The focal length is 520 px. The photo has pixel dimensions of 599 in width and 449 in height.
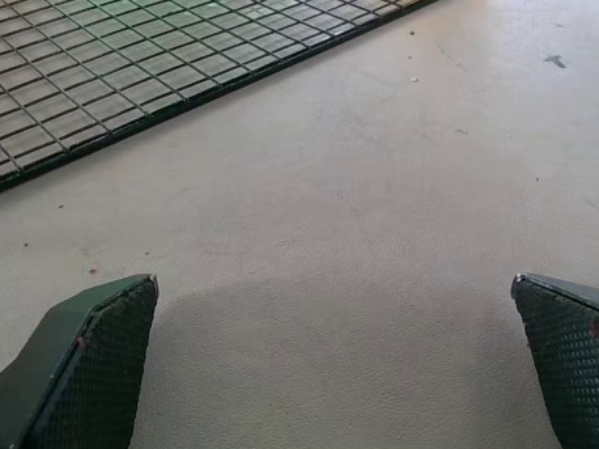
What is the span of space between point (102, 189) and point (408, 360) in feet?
0.290

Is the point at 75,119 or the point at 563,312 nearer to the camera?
the point at 563,312

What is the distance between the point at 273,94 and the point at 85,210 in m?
0.073

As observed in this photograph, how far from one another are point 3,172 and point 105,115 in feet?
0.111

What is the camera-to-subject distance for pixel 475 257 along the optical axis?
0.122 meters

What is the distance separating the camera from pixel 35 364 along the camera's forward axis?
0.063 m

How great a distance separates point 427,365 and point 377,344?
0.41 inches

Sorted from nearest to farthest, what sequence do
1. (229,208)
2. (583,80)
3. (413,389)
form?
(413,389) → (229,208) → (583,80)

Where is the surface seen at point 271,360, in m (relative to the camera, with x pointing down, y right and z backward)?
(0.027, -0.005, -0.101)

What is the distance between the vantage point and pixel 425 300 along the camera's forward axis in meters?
0.112

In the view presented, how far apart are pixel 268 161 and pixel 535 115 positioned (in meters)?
0.088

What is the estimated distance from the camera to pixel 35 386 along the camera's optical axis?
2.37 inches

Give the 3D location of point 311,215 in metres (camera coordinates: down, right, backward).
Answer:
(-0.002, 0.003, -0.131)

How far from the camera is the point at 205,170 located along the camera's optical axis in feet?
0.468

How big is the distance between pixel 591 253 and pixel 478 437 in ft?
0.192

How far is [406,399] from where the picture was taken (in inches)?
3.75

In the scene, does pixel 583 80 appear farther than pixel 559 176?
Yes

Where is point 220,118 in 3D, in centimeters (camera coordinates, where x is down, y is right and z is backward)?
(-3.2, -2.4, -16.0)

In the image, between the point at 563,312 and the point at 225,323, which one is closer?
the point at 563,312

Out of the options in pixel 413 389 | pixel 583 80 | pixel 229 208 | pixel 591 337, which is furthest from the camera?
pixel 583 80

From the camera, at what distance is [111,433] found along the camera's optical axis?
7.5cm

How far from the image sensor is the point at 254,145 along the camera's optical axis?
151 millimetres

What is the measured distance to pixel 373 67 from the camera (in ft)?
0.615
